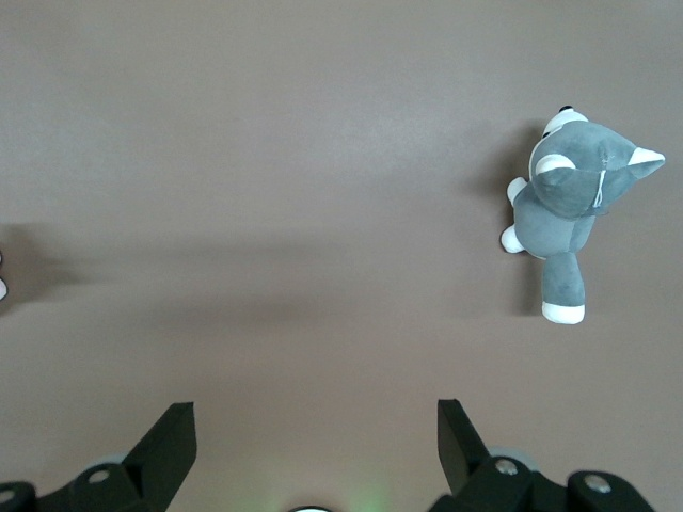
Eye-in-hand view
[request] gripper to the husky plush @ (x=584, y=165): go left or go right?
[reply] Right
[request] How far away along the pointing direction is the husky plush @ (x=584, y=165) from the gripper fingertips, in cm?
[reply] Approximately 31.0cm
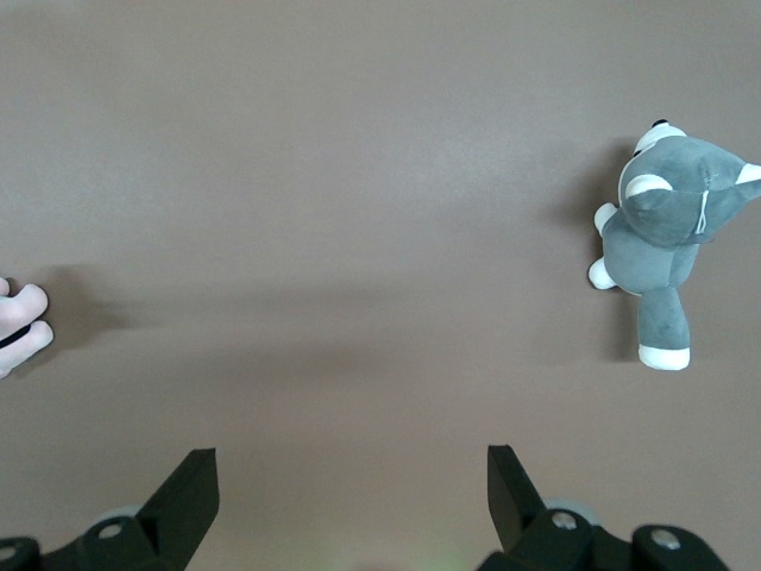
[request] gripper to the husky plush @ (x=683, y=187): go left or go right?
[reply] Right
[request] How far away along the pointing direction is the husky plush @ (x=683, y=187) from the gripper fingertips, in cm?
[reply] Approximately 29.5cm
